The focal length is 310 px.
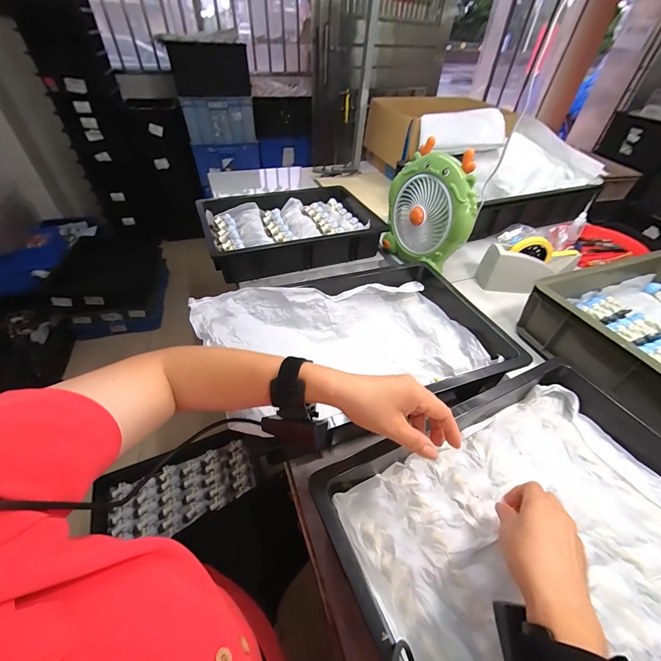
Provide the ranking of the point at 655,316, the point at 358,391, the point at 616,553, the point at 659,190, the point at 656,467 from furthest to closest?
the point at 659,190 > the point at 655,316 > the point at 656,467 > the point at 616,553 > the point at 358,391

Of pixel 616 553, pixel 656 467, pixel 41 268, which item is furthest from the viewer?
pixel 41 268

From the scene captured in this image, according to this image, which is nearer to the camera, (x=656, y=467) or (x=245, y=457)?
(x=656, y=467)

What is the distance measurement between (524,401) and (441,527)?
9.09 inches

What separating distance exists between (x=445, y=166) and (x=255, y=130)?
2.19 metres

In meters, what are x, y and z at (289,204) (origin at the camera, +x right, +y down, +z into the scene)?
(-0.119, -0.366, 0.895)

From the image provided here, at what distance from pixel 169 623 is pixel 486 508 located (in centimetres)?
33.6

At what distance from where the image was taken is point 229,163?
2508mm

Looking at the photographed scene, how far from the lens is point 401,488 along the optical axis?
1.225 feet

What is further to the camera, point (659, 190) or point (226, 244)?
point (659, 190)

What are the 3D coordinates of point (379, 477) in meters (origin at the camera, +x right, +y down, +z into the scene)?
(0.060, 0.179, 0.375)

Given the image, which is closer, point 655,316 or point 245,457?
point 655,316

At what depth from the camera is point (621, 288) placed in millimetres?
665

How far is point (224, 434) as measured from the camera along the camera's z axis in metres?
0.98

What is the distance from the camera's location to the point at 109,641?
0.16 meters

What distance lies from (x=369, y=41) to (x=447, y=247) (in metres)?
0.75

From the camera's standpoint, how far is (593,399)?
1.476ft

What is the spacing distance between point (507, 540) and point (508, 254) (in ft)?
1.88

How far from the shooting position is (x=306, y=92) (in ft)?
7.22

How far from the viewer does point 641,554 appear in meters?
0.34

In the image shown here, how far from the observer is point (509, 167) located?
37.98 inches

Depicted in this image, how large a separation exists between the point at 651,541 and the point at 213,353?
527 millimetres

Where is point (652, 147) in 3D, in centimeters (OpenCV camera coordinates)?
(164.8, -93.6, 158.1)
